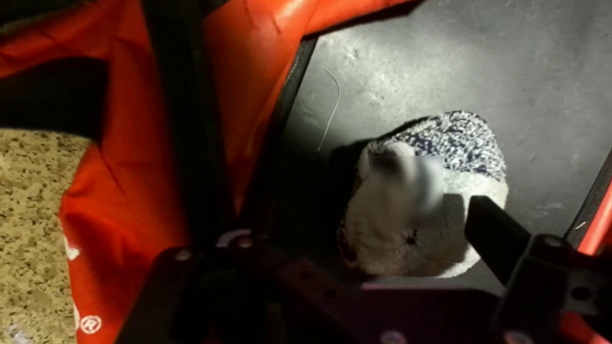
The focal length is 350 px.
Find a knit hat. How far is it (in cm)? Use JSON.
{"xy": [400, 228], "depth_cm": 17.0}
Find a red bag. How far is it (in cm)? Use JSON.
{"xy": [120, 211], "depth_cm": 13.8}
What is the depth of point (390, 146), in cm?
16.7
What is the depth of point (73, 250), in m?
0.149
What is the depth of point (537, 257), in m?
0.106
